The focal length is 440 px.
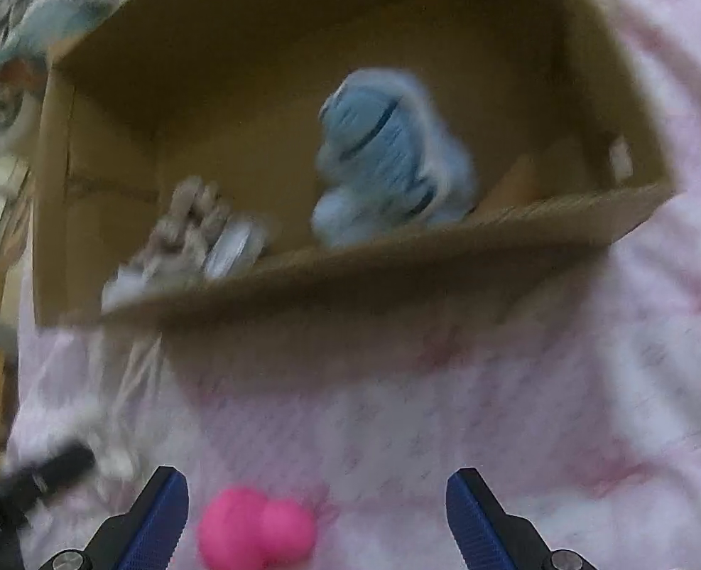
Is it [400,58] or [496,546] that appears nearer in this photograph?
[496,546]

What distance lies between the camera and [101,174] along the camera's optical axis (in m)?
0.251

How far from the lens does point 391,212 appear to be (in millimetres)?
175

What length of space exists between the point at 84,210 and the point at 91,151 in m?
0.045

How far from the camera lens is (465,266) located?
0.195m

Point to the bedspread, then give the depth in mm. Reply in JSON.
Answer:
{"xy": [643, 403], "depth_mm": 132}

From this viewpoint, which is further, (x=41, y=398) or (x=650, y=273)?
(x=41, y=398)

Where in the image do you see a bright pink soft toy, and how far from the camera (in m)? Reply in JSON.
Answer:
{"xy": [252, 538], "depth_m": 0.152}

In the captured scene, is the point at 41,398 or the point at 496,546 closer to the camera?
the point at 496,546

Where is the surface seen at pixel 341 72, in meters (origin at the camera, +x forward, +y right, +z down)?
(0.245, -0.003, -0.130)

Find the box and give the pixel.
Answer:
[395, 274]

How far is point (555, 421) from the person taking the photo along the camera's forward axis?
14.7 cm

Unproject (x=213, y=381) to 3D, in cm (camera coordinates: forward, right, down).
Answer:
(23.0, -7.6, 5.2)

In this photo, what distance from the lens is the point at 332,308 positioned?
21.7 cm

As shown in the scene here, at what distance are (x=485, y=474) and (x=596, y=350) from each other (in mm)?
66

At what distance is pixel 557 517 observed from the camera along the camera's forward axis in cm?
12.9

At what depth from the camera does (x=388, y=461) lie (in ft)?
0.569

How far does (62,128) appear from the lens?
22.3 cm

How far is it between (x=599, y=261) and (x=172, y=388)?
23.8cm

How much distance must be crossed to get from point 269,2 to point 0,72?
462 mm
